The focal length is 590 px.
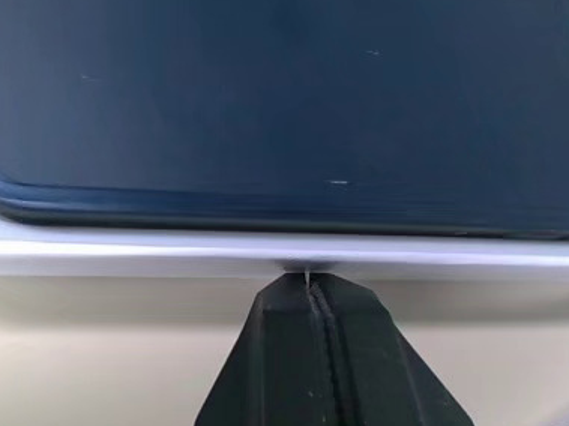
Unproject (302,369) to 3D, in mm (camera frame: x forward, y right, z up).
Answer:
(66, 2, -18)

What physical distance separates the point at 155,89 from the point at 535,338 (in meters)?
0.093

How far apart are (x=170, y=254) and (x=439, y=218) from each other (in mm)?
44

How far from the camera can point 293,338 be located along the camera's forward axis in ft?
0.232

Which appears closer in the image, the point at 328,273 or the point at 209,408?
the point at 209,408

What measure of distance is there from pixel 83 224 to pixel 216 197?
2.0cm

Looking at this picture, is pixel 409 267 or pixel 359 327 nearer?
pixel 359 327

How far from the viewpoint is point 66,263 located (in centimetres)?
8.9

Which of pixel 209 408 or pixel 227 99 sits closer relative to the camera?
pixel 209 408

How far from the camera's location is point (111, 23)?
9.2 centimetres

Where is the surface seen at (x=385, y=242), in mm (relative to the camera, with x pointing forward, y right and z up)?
(98, 16, -5)

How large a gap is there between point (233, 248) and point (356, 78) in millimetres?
35

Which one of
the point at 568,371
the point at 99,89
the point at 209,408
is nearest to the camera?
the point at 209,408

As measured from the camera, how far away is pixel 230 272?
10.0 cm

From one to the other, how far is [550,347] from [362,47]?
0.075 m

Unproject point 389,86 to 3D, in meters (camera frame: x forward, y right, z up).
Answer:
(0.102, 0.018, 0.021)

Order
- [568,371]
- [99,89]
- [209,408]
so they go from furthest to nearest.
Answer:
[568,371] > [99,89] > [209,408]

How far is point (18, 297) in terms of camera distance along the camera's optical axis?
0.101 meters

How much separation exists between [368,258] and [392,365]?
0.031 m

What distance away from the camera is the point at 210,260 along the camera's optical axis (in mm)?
94

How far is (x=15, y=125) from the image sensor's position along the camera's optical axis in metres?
0.084

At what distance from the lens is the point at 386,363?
0.068 metres

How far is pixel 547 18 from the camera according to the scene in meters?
0.119
